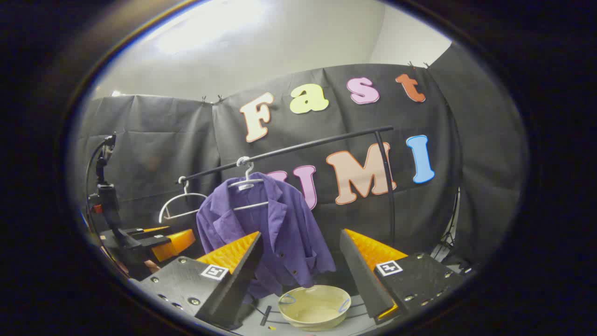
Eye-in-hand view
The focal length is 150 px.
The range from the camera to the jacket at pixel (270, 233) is 18.1in.
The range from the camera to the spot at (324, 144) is 30.9in.
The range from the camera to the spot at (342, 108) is 30.6in.
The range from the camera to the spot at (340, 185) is 29.7in.
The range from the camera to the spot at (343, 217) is 30.0in.
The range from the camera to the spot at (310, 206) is 31.7in.
